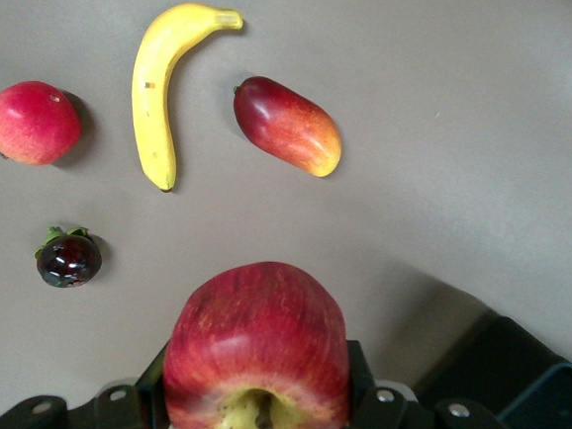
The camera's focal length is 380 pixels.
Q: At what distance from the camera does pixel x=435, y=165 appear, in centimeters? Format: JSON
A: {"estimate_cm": 42.4}
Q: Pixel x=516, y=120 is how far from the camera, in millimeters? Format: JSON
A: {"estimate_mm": 412}
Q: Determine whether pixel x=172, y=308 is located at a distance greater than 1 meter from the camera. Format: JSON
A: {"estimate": false}
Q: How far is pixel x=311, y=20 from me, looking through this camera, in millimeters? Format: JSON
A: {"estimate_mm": 389}
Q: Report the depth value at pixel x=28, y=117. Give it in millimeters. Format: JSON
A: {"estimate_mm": 349}
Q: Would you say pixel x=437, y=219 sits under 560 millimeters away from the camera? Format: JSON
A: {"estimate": true}
